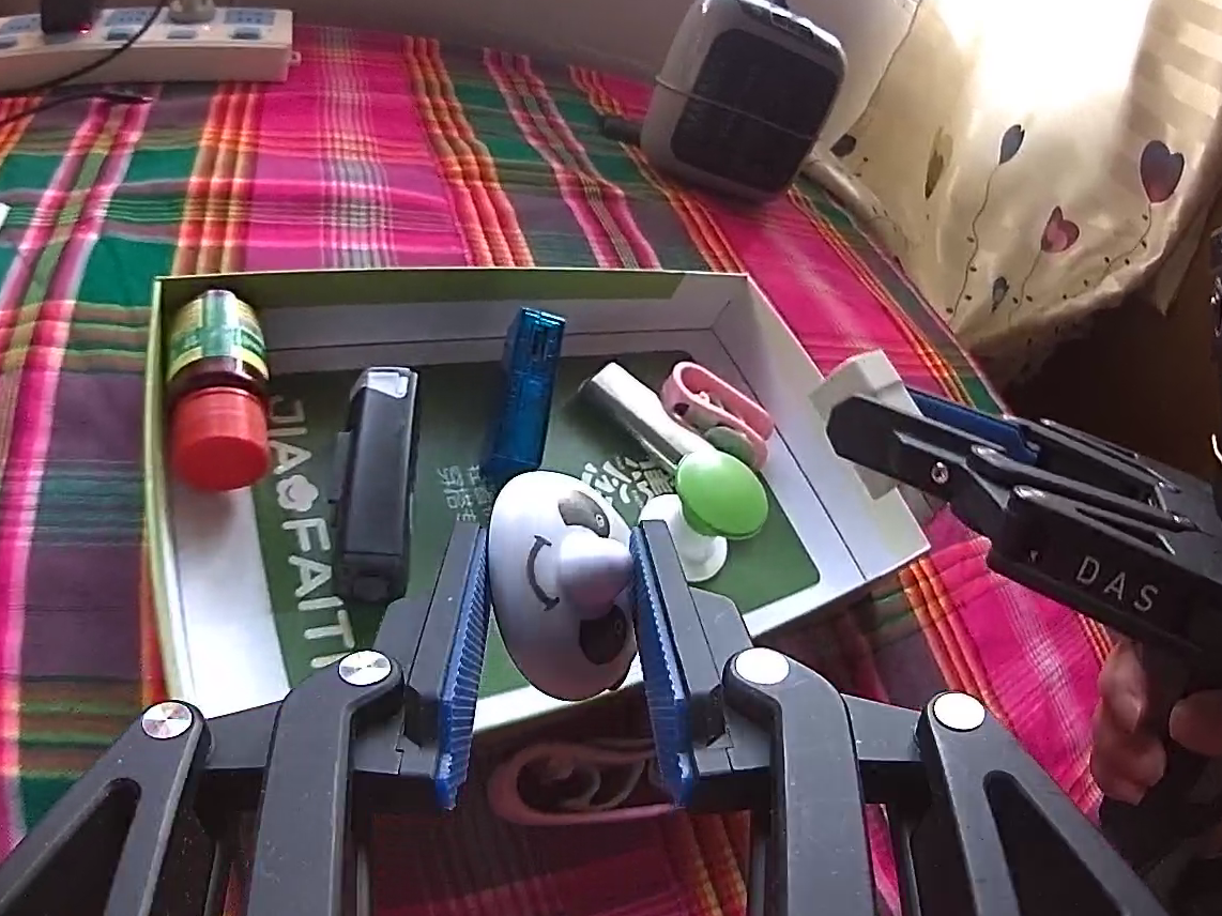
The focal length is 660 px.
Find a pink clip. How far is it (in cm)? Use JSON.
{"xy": [717, 405], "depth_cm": 25.4}
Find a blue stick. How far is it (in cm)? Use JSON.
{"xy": [522, 382], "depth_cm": 20.7}
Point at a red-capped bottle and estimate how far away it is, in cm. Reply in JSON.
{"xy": [218, 392], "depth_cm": 16.4}
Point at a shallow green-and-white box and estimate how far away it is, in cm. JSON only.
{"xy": [439, 285], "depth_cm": 22.6}
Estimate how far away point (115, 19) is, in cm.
31.1
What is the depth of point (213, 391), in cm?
16.3
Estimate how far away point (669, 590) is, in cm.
9.7
